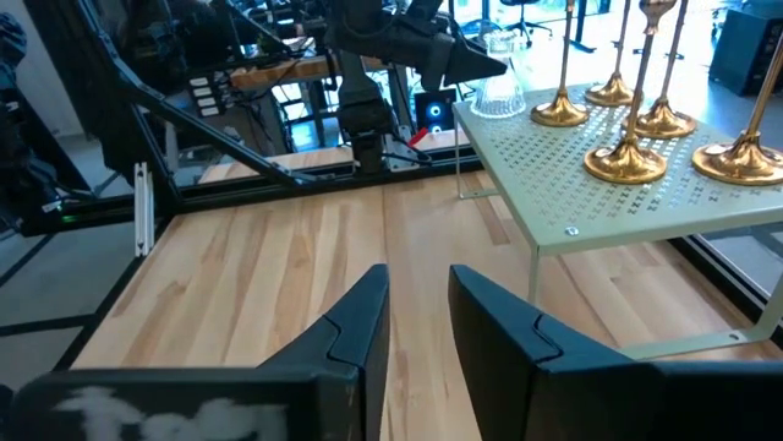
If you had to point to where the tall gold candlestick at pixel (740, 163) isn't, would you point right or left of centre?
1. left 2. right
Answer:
1. left
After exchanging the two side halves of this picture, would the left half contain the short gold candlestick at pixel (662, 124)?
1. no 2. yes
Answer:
2. yes
